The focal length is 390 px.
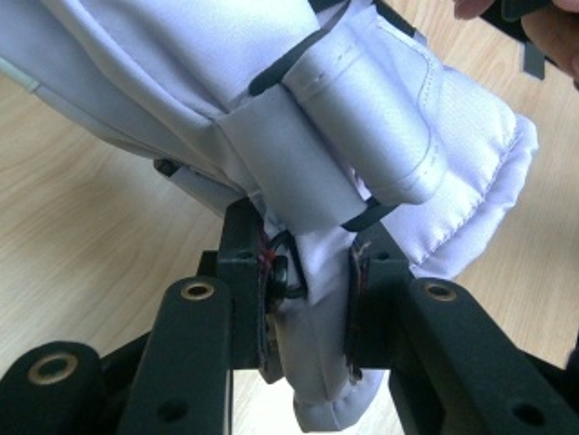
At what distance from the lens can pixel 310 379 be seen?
0.093 m

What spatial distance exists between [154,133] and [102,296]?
0.138 m

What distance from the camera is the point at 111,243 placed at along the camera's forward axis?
0.679 feet

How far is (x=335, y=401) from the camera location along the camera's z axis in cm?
9.6

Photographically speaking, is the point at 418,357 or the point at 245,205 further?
the point at 245,205

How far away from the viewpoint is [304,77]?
6.9 cm

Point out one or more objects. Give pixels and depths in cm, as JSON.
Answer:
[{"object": "lilac fabric", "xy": [313, 307], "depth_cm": 8.7}, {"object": "table", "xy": [11, 182], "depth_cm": 20.5}]

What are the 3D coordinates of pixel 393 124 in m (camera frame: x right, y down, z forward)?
(0.018, -0.016, 0.071)

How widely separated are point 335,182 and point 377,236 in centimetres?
1.8

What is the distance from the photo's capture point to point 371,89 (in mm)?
70

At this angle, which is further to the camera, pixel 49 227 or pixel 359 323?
pixel 49 227

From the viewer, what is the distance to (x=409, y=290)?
7.6cm

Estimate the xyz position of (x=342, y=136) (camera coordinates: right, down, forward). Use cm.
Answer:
(1.0, -1.5, 7.3)

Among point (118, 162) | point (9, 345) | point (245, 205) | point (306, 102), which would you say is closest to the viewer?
point (306, 102)

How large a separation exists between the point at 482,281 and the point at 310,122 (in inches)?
9.29

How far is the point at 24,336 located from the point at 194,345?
16.7 cm

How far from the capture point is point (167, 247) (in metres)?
0.215

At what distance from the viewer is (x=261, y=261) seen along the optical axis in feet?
0.269
